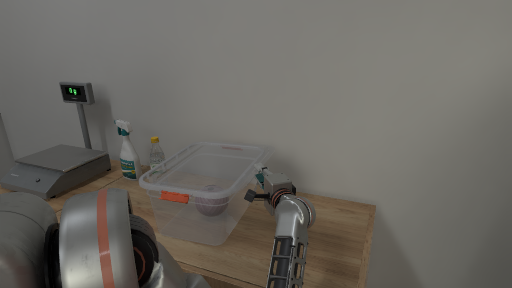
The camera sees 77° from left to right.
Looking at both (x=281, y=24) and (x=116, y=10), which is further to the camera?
(x=116, y=10)

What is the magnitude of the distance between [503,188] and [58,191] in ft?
5.325

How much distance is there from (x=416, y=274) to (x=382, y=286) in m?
0.148

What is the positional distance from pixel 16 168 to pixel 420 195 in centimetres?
165.7

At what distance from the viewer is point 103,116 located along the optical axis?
5.324ft

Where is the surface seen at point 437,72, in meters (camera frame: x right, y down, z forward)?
(0.559, -0.220, 0.984)

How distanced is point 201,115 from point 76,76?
2.418 feet

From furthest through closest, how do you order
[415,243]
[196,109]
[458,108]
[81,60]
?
[81,60] → [196,109] → [415,243] → [458,108]

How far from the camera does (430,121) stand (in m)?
1.035

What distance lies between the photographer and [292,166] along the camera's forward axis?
4.219 ft

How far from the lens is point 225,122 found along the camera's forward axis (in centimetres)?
134.5

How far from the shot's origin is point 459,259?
44.85 inches

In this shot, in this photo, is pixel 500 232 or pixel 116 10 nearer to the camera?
pixel 500 232

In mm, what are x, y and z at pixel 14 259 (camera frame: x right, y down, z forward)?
(-269, 129, 356)

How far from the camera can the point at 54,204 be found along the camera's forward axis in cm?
125.7

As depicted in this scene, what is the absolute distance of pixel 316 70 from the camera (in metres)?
1.127

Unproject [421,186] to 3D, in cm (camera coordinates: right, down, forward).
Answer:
(57.5, 14.8, 111.1)

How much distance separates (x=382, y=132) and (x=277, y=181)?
486 millimetres

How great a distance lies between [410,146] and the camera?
108.4 centimetres

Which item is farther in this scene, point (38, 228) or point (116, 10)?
point (116, 10)

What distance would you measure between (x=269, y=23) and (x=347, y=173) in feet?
2.034

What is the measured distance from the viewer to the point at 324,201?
4.036ft

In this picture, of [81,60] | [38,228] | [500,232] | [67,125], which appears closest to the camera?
[38,228]
